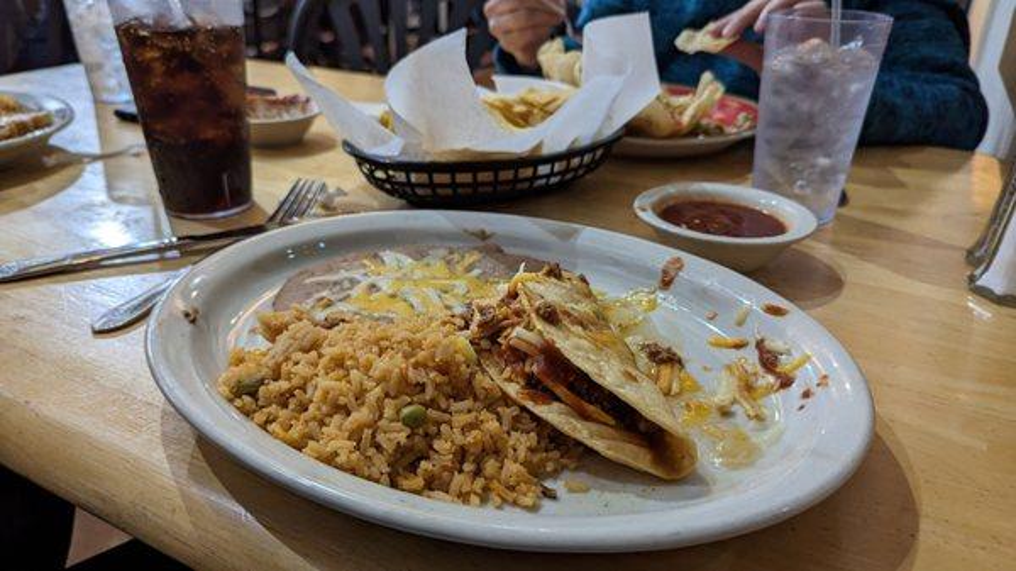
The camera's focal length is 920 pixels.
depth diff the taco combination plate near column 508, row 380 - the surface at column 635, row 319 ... -7.4 cm
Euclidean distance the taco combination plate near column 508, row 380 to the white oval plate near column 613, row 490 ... 6.8 cm
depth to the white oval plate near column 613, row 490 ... 37.1 cm
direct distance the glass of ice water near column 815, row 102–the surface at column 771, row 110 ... 3.0 cm
